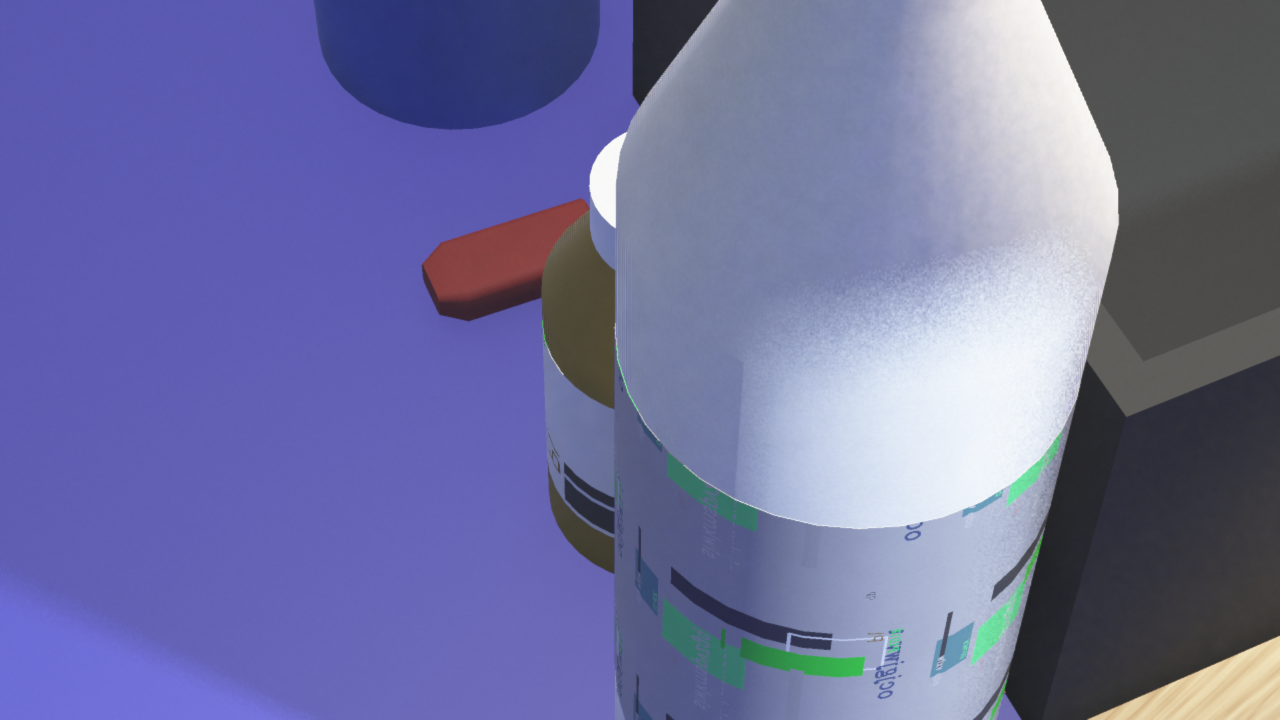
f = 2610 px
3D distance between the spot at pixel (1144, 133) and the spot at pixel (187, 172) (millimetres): 235
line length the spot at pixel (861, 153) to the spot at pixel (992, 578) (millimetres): 104
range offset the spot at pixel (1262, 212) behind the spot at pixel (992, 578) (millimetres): 199
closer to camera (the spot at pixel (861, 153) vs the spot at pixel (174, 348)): spot at pixel (861, 153)
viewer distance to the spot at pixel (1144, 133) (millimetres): 644
